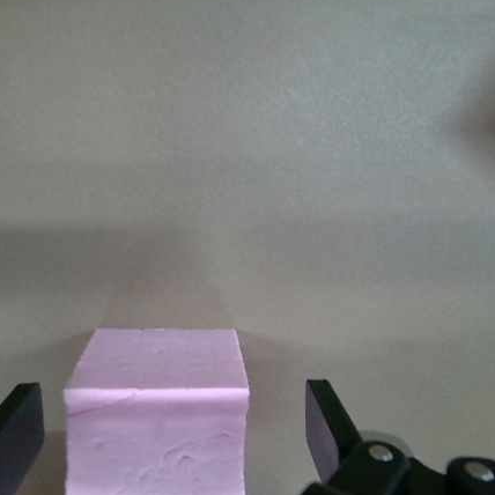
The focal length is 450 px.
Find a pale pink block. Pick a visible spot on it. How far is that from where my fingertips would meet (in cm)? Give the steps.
Where the fingertips would meet: pixel (174, 389), depth: about 16.4 cm
Pale pink block: pixel (154, 421), depth: about 14.1 cm
Ahead = object depth - fingertip depth = 14.1 - 16.4 = -2.3 cm
Right of the fingertips: about -0.5 cm
Down from the fingertips: about 0.2 cm
Distance = sqrt(ahead^2 + right^2 + down^2) = sqrt((-2.3)^2 + (-0.5)^2 + 0.2^2) = 2.4 cm
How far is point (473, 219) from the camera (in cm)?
20.2
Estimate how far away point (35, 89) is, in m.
0.190
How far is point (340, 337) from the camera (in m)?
0.207
